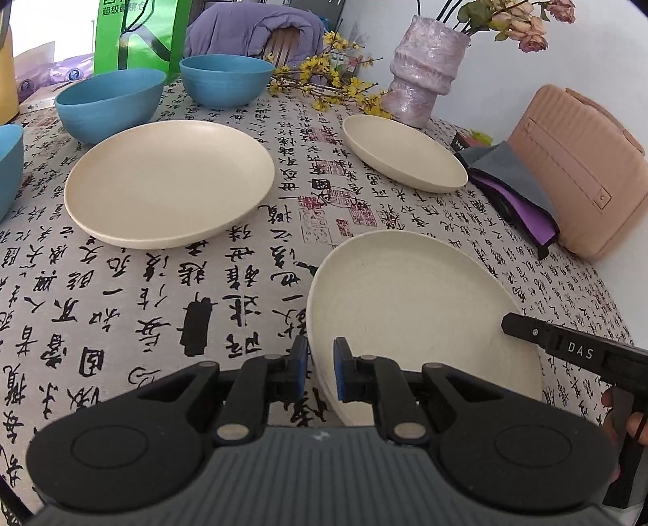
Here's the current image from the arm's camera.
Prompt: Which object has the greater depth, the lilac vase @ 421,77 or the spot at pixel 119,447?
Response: lilac vase @ 421,77

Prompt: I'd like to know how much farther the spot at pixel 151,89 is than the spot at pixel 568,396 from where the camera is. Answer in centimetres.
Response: 3.5

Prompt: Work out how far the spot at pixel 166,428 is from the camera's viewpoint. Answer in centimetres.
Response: 5.4

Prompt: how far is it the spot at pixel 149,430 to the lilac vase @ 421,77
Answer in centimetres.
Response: 62.6

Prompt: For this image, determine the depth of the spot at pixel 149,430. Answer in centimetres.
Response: 5.2

